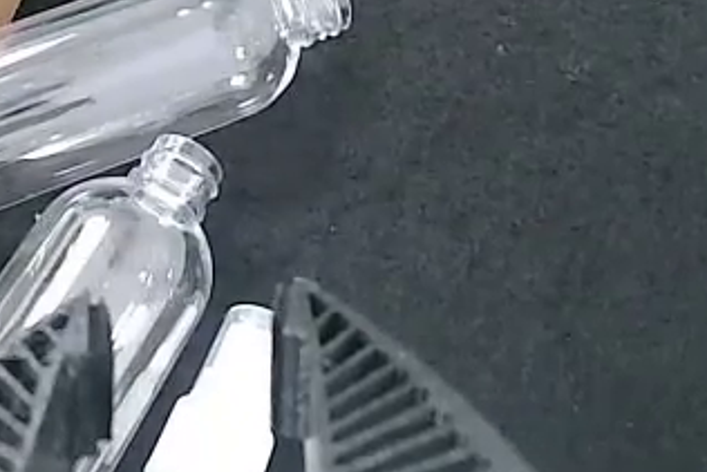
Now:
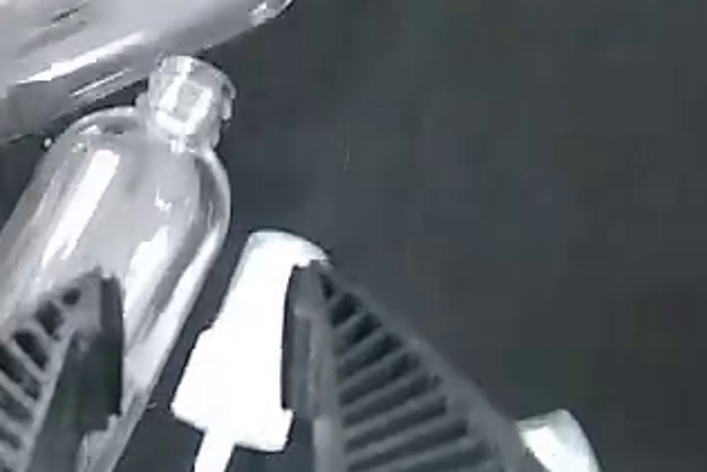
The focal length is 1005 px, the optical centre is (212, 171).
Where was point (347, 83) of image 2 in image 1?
[327, 174]
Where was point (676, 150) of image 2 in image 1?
[634, 252]
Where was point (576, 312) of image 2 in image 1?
[536, 399]
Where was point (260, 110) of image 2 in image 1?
[242, 197]
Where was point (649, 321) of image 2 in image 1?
[606, 411]
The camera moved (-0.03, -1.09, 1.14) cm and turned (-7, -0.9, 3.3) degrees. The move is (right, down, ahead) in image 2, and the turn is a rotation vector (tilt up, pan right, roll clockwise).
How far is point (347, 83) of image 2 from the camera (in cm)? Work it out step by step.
Same point in image 1: (327, 174)
Lens distortion: small
With the camera's turn undone = (327, 174) rotated by (7, 0.9, -3.3) degrees = (340, 43)
Shift in y = 43 - 83 = -40 px
Pixels from centre = 43 - 171 = -128 px
Depth = (focal length * move down - pixels from centre * move ahead) / shift = (1005 * (-1.09) - (-128) * 1.14) / (-40) = (-1095.45 - (-145.92)) / (-40) = -949.53 / (-40) = 23.7 cm
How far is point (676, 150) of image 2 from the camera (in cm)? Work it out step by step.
Same point in image 1: (634, 252)
Lens distortion: small
With the camera's turn undone = (634, 252) rotated by (7, 0.9, -3.3) degrees = (653, 104)
Shift in y = 104 - 150 = -46 px
Pixels from centre = 104 - 171 = -67 px
Depth = (focal length * move down - pixels from centre * move ahead) / shift = (1005 * (-1.09) - (-67) * 1.14) / (-46) = (-1095.45 - (-76.38)) / (-46) = -1019.07 / (-46) = 22.2 cm
